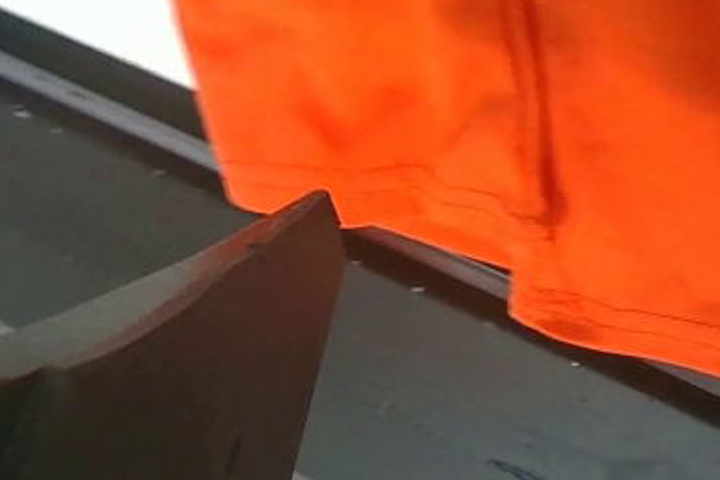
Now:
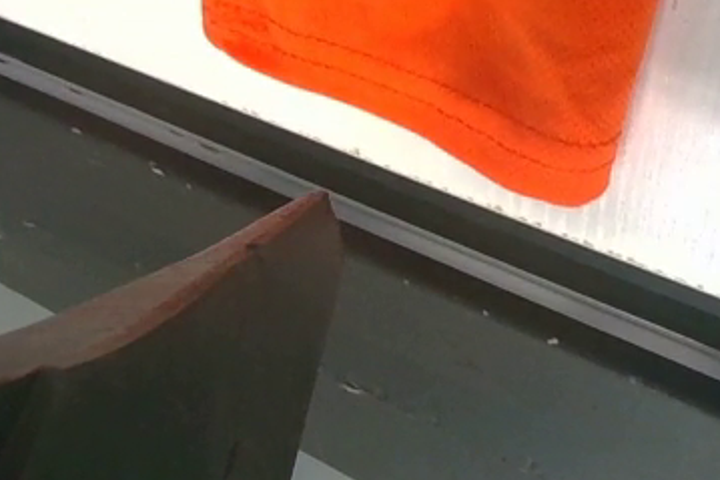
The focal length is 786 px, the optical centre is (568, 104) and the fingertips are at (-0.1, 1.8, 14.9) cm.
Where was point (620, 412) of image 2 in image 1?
[475, 354]
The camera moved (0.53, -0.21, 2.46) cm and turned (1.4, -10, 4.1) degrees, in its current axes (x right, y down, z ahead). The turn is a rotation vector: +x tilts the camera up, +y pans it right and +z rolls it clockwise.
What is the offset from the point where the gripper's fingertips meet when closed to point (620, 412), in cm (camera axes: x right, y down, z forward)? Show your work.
Match in image 1: (475, 354)
Lens distortion: small
Without the rotation = (475, 354) rotated by (-1.4, 10, -4.1) degrees = (631, 376)
Disparity in y = 376 − 412 = -36 px
Pixels from centre = 376 − 104 = 272 px
Depth = (focal length × move down − pixels from centre × move ahead) / disparity = (786 × (-0.21) − 272 × 2.46) / (-36) = (-165.06 − 669.12) / (-36) = -834.18 / (-36) = 23.2 cm
Right of the camera = (x − centre x) × depth / focal length = (620 − 568) × 23.2 / 786 = 1.5 cm
Down from the camera = (y − centre y) × depth / focal length = (412 − 104) × 23.2 / 786 = 9.1 cm
From the fingertips = (right, down, depth) − fingertips = (1.5, 9.1, 23.2) − (-0.1, 1.8, 14.9) = (1.6, 7.3, 8.3) cm
Between the fingers? no
